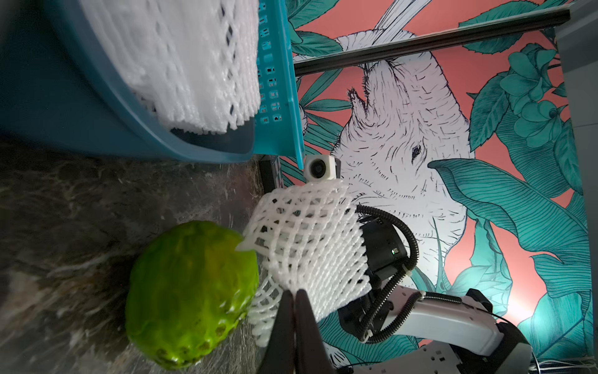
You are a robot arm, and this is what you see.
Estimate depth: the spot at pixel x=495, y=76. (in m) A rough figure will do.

From the viewpoint of this photo, the spot at pixel x=495, y=76 is 0.67 meters away.

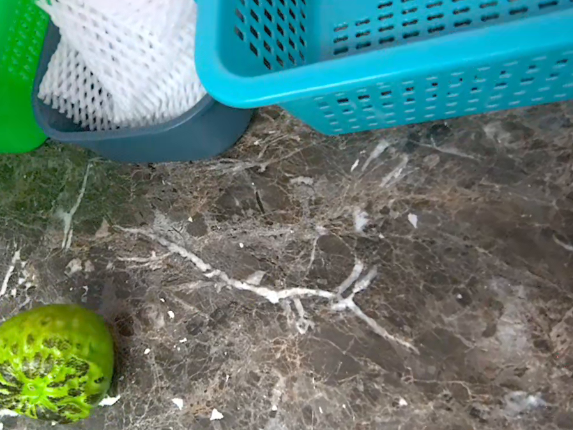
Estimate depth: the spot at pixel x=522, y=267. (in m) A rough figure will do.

From the viewpoint of this photo, the spot at pixel x=522, y=267 is 0.24 meters away.

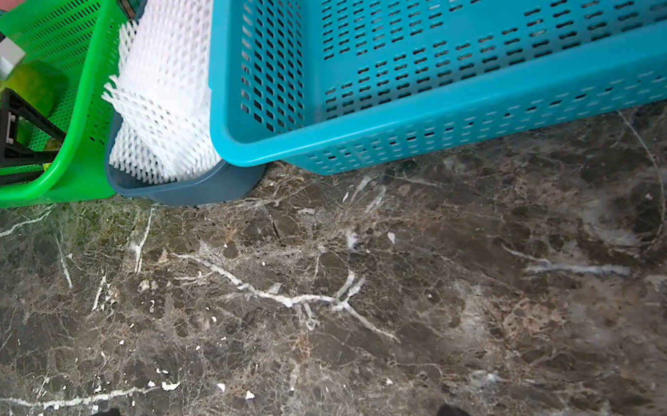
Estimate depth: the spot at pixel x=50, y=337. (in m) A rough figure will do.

From the viewpoint of this photo, the spot at pixel x=50, y=337 is 0.34 meters away.

